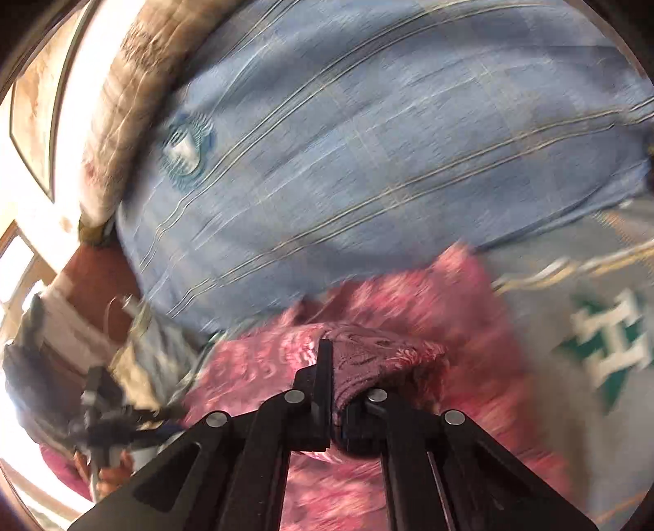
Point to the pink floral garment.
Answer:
[380,352]

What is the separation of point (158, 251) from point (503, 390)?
1.919 feet

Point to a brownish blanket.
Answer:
(125, 101)

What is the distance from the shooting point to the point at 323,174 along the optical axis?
0.251 meters

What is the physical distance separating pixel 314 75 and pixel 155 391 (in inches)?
25.99

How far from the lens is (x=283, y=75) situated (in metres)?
0.207

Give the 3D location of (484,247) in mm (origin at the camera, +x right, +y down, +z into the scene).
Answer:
(154, -19, 212)

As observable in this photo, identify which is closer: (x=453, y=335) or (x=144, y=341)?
(x=453, y=335)

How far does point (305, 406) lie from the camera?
0.074 m

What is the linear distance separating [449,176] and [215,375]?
15.77 inches

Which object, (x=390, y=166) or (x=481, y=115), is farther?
(x=390, y=166)

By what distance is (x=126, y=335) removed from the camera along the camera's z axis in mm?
571

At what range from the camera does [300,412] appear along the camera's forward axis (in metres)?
0.073

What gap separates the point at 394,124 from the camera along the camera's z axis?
0.641 ft

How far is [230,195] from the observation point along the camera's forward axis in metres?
0.319

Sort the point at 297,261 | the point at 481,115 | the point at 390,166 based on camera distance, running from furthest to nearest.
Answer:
the point at 297,261, the point at 390,166, the point at 481,115

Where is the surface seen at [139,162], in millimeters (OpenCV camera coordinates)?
(-363, -203, 357)

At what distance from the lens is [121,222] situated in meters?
0.480

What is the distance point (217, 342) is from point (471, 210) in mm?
503

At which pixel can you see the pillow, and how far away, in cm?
(368, 142), 21.5 cm
